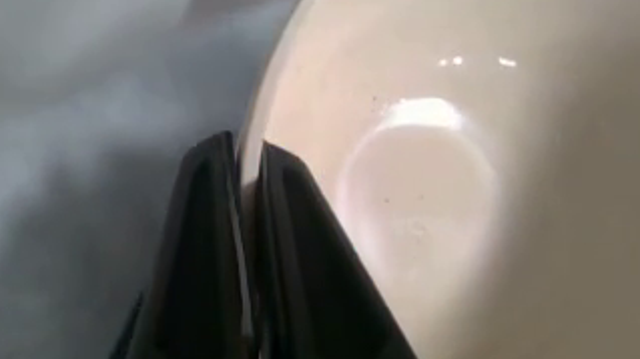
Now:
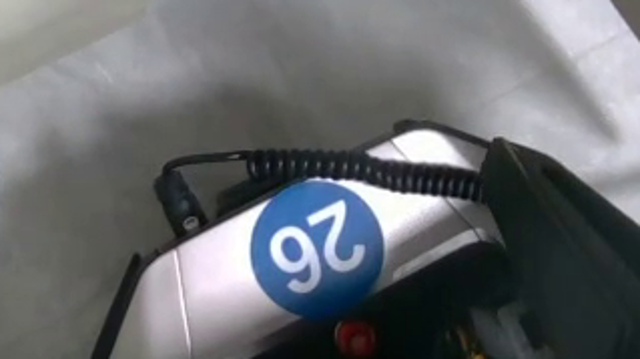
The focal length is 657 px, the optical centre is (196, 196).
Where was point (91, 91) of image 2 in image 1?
[98, 128]
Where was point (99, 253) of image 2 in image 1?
[94, 280]
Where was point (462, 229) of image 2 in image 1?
hidden
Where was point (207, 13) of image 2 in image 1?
[209, 66]
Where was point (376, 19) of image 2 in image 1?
hidden
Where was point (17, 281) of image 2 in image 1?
[14, 302]
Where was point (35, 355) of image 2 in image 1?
out of view
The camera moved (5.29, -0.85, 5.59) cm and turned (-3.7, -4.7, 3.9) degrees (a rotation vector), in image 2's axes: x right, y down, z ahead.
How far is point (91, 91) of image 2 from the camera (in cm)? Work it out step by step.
In image 1: (98, 128)
Lens distortion: small
Without the rotation = (98, 128) rotated by (3.7, 4.7, -3.9) degrees = (146, 91)
Disparity in x = 146 − 91 = 55 px
Pixels from centre = 146 − 196 = -50 px
Depth = (focal length × move right − pixels from centre × move ahead) / disparity = (657 × 5.29 − (-50) × 5.59) / 55 = (3475.53 − (-279.5)) / 55 = 3755.03 / 55 = 68.3 cm
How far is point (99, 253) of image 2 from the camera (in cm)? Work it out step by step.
In image 1: (94, 280)
Lens distortion: small
Without the rotation = (94, 280) rotated by (3.7, 4.7, -3.9) degrees = (153, 241)
Disparity in x = 153 − 99 = 54 px
Pixels from centre = 153 − 196 = -43 px
Depth = (focal length × move right − pixels from centre × move ahead) / disparity = (657 × 5.29 − (-43) × 5.59) / 54 = (3475.53 − (-240.37)) / 54 = 3715.9 / 54 = 68.8 cm
